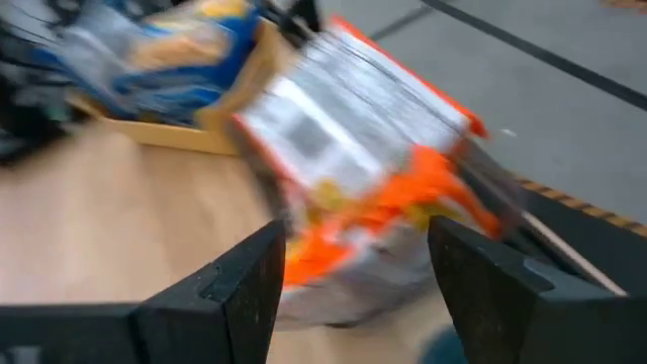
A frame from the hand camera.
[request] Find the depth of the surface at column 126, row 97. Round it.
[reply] approximately 35 centimeters
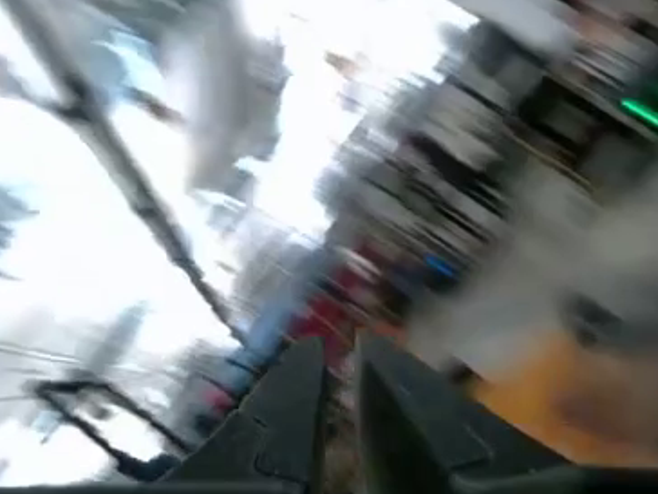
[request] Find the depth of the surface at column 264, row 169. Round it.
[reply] approximately 436 centimeters
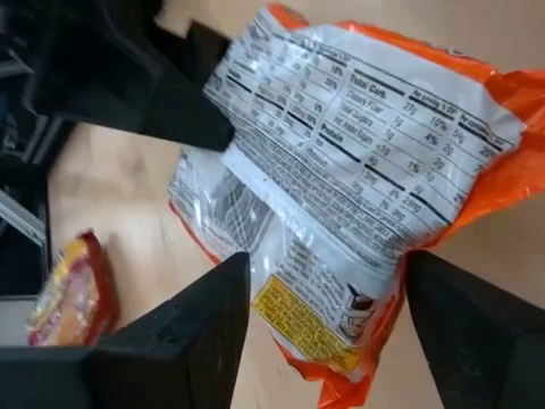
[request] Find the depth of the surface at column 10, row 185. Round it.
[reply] approximately 55 centimeters
